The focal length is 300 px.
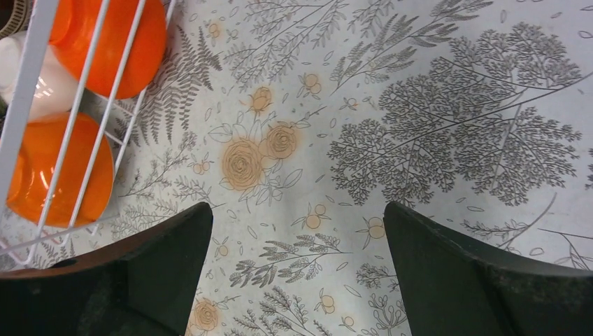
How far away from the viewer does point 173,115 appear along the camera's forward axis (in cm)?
28.6

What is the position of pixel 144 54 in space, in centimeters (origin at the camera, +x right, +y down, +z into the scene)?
(-12.8, -9.6, 24.7)

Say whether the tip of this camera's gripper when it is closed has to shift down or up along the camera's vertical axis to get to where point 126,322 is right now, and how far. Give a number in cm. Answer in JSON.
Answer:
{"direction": "down", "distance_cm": 2.0}

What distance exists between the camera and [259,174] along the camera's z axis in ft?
0.81

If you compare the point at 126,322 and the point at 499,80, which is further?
the point at 499,80

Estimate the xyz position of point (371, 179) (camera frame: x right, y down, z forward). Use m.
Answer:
(0.051, 0.006, 0.212)

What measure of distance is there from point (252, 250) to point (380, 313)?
4.30 inches

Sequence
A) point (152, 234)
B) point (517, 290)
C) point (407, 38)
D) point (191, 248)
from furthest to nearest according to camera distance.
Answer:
1. point (407, 38)
2. point (191, 248)
3. point (152, 234)
4. point (517, 290)

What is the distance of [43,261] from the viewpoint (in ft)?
1.23

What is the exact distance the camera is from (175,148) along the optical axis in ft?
0.94

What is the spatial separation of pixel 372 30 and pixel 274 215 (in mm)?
156

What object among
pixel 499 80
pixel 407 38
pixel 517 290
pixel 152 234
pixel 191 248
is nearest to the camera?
pixel 517 290

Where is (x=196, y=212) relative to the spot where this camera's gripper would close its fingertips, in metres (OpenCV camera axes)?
(-0.043, -0.001, -0.021)

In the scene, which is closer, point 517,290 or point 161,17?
point 517,290

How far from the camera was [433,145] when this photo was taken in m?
0.20

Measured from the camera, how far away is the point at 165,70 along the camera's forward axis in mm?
290

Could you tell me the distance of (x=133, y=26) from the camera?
0.760 ft

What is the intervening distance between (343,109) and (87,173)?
222 mm

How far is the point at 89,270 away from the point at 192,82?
23.8cm

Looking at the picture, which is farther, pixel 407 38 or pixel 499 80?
pixel 407 38

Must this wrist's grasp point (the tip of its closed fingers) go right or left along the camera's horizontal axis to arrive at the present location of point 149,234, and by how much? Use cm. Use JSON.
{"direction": "left", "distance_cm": 4.9}

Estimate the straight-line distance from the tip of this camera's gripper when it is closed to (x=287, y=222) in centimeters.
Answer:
9.2

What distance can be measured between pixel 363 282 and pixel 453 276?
14.1cm

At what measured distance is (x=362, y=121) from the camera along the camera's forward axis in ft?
0.70

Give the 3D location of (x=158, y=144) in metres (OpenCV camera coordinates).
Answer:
(-0.138, -0.026, 0.294)

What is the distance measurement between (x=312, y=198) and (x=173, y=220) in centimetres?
12.8

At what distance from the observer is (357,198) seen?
0.22 m
